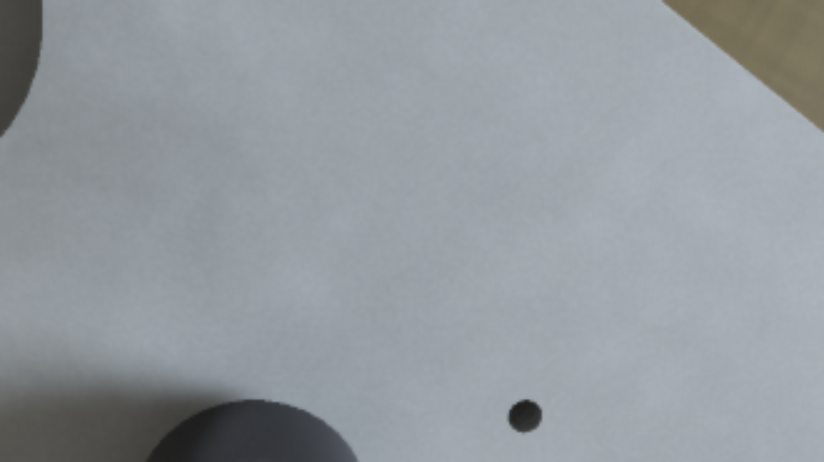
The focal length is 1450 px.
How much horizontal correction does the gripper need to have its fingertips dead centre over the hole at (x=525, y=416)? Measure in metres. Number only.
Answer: 0.04
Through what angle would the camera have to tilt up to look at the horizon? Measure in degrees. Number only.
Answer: 74
